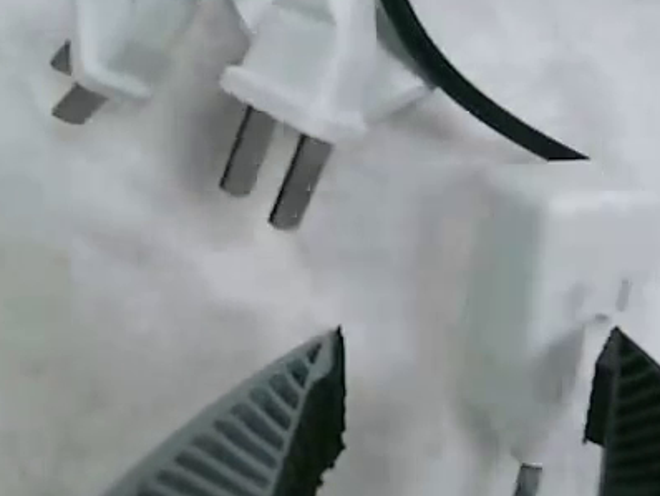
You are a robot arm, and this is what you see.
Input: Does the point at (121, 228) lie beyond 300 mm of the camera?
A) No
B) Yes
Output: A
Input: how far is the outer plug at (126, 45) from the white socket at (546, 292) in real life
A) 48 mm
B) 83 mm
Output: B
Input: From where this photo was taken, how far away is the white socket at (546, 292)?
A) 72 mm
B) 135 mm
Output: B
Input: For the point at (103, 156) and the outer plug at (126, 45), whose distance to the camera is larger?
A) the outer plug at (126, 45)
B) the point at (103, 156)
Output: B
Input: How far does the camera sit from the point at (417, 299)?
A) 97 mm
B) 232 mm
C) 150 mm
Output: C
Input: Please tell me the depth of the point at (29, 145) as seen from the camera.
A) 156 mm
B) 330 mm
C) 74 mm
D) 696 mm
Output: A
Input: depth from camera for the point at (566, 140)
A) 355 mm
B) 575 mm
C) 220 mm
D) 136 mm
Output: D
